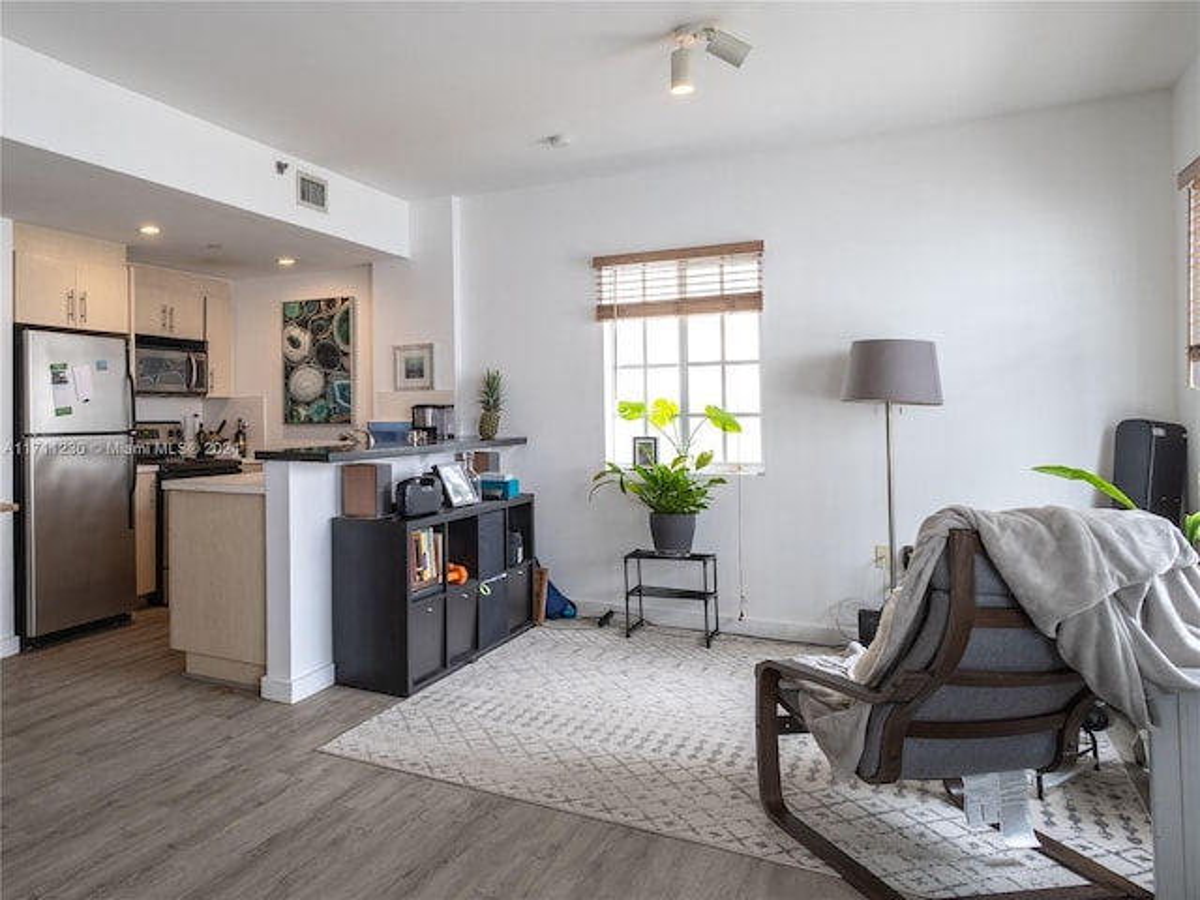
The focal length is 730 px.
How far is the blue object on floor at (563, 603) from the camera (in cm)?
457.4
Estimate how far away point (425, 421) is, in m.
4.69
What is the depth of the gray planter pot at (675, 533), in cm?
405.9
